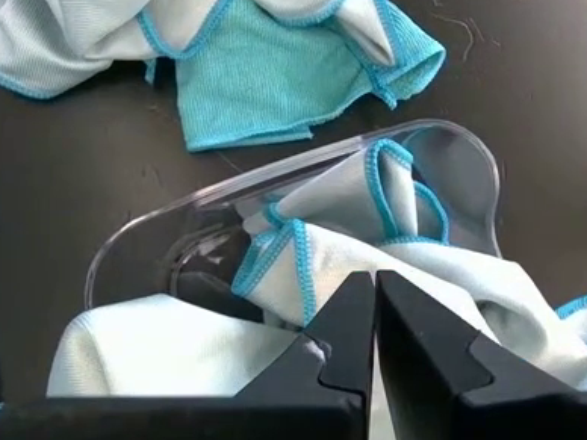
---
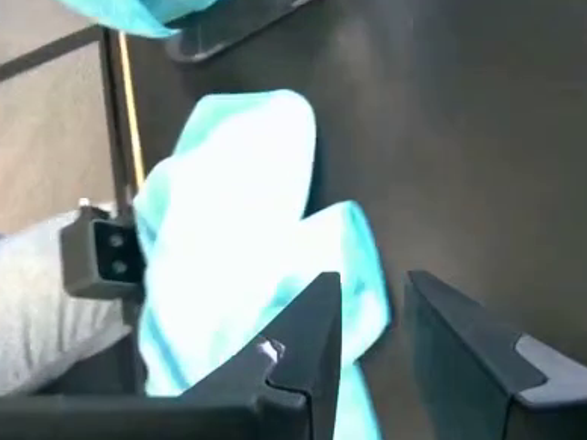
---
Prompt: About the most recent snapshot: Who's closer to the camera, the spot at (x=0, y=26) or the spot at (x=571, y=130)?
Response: the spot at (x=571, y=130)

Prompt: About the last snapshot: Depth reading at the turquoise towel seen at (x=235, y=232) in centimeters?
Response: 29.3 centimeters

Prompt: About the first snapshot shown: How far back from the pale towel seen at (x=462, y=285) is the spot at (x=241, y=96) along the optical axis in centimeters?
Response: 8.2 centimeters

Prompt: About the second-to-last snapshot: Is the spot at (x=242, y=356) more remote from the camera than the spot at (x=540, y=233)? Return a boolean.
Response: false

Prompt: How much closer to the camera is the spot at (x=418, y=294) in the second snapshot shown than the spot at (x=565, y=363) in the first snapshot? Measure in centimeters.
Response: 9.6 centimeters

